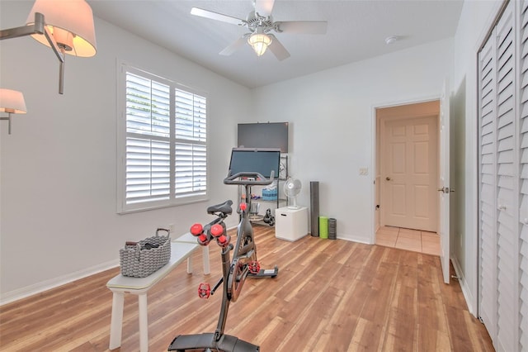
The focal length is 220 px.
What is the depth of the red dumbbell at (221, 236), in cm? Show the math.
Endpoints: (214, 224), (225, 247)
Real span ≈ 13.8 cm
Apparent span = √((225 − 214)² + (247 − 224)²) = 25 px
Depth = focal length × real span ÷ apparent span = 220 × 13.8 ÷ 25 = 121.4 cm
